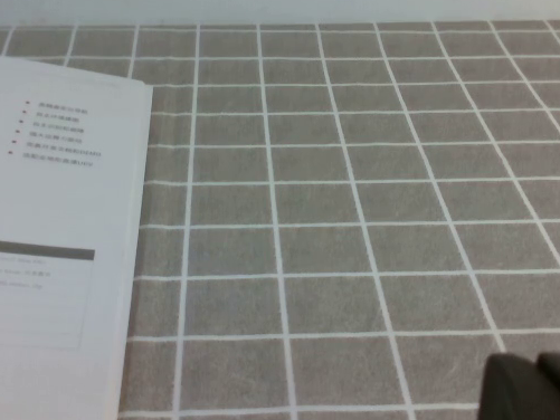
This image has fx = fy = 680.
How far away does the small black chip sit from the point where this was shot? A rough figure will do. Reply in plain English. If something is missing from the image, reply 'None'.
None

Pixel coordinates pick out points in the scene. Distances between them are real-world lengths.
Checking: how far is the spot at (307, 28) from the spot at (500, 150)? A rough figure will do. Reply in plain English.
About 20 cm, straight-line.

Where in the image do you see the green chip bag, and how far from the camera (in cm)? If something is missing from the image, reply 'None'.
None

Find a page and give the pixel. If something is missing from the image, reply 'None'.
(18, 273)

